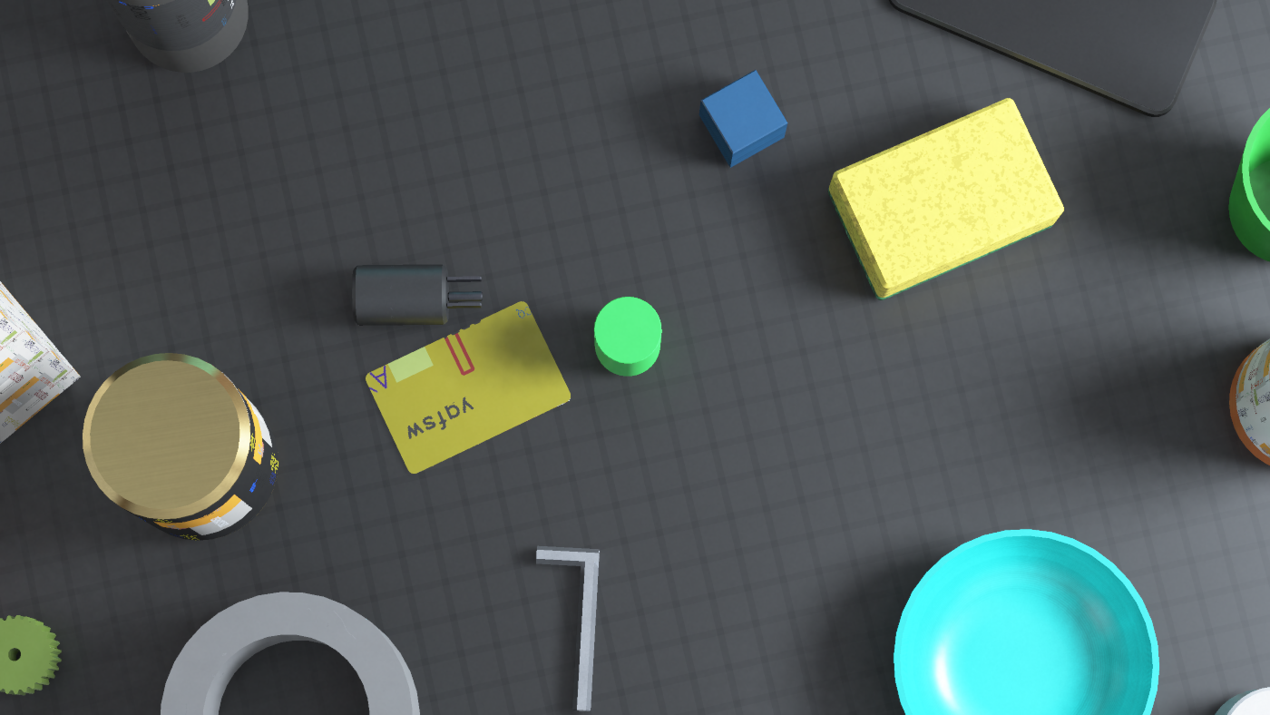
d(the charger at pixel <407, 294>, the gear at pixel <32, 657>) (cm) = 24
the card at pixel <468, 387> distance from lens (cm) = 133
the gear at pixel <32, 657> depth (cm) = 129
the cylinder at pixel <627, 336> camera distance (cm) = 129
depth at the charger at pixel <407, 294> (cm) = 131
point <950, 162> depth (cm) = 131
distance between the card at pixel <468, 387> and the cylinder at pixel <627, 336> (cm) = 9
